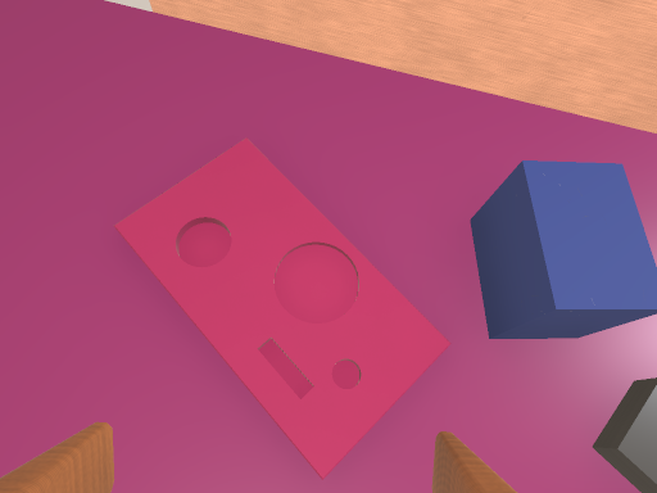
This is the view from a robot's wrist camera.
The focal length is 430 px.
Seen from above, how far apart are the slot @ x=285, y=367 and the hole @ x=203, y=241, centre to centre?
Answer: 2.7 inches.
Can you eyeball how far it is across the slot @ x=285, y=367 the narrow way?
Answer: 0.3 inches.
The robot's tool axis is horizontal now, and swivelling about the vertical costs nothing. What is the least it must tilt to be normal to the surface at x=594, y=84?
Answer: 0 degrees.
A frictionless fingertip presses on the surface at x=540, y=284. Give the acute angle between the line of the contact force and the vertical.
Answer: 90 degrees.
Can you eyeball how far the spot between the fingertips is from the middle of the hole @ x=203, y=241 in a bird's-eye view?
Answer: 3.7 inches.
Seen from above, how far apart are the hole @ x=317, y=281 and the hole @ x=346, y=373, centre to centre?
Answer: 1.7 inches.
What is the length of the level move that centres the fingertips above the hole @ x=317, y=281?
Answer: 2.7 inches.
